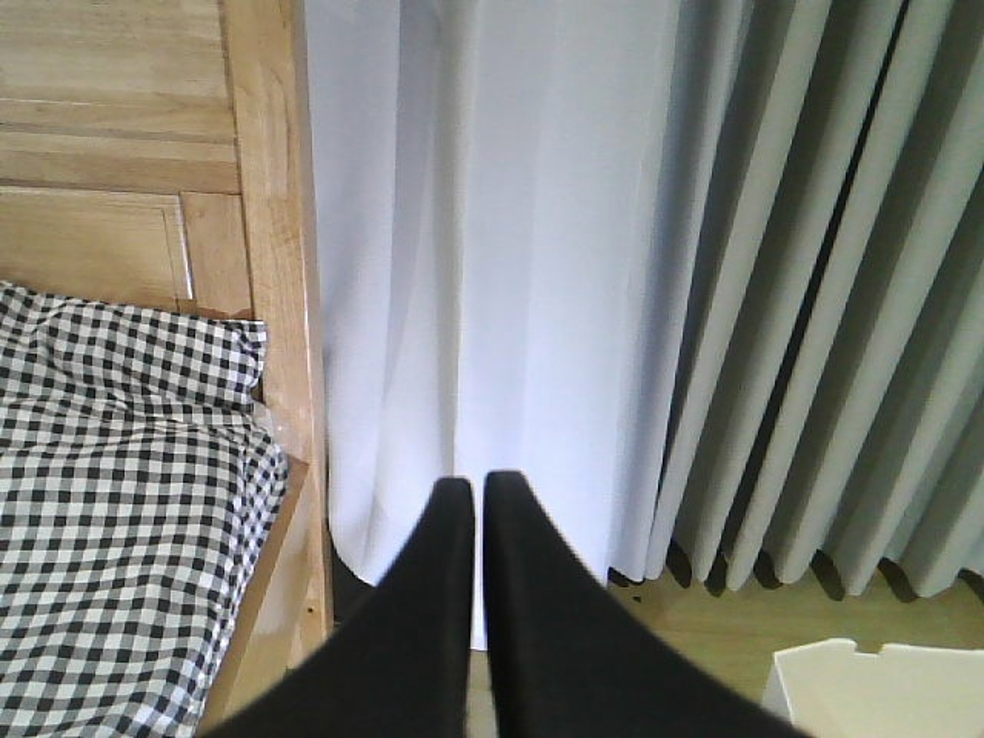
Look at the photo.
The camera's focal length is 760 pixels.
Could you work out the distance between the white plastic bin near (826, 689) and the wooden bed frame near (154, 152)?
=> 81.2 cm.
